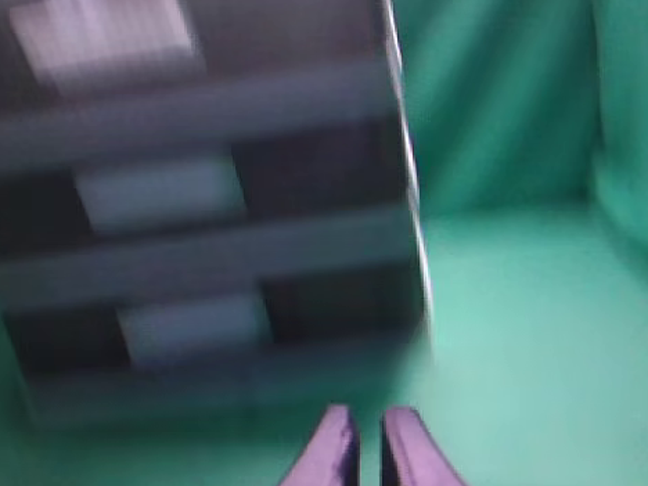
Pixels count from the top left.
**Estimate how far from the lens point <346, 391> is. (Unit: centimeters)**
40.8 cm

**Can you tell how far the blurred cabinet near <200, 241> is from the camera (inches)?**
16.2 in

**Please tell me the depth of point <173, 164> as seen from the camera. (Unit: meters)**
0.385 m

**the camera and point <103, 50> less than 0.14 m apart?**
no

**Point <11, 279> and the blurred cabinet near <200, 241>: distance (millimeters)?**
123 mm

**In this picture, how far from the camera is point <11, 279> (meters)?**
0.436 m

